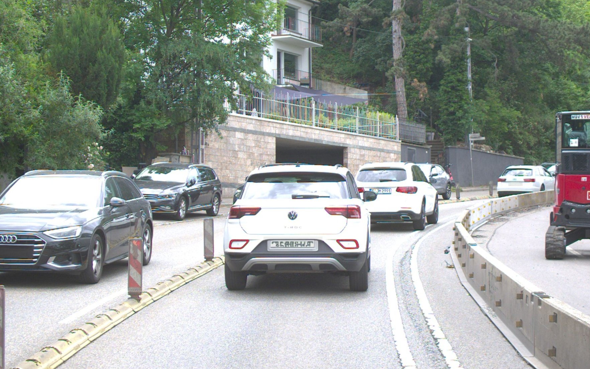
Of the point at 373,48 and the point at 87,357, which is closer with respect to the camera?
the point at 87,357

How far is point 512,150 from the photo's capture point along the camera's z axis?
73.7 meters

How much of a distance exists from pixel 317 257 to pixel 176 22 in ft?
92.1

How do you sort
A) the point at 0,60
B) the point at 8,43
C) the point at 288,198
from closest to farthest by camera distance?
the point at 288,198 < the point at 0,60 < the point at 8,43

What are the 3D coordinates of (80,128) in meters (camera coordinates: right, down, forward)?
(-5.52, -1.44, 29.49)

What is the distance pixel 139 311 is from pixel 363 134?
42.2 metres

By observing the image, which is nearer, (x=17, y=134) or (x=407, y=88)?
(x=17, y=134)

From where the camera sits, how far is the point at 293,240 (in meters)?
13.2

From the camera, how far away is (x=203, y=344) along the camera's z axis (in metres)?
10.1

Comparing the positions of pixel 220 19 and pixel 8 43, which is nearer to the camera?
pixel 8 43

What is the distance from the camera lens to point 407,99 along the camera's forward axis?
64.4 m

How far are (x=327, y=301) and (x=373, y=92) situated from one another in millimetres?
59126

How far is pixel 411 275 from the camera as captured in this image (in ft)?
54.3

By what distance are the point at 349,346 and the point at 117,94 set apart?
22996mm

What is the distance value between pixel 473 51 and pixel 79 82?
118 feet

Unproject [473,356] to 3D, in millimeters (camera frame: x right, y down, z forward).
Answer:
(1478, 1410, 9490)

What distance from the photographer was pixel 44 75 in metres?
30.3

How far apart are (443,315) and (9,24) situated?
66.8 feet

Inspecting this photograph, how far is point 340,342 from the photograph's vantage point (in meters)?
10.4

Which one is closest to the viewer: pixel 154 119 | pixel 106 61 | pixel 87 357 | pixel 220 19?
pixel 87 357

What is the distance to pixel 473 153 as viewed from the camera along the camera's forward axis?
62330mm

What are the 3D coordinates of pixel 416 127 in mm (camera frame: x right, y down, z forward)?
(6248, -2906, 59095)

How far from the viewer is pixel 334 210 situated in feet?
43.3
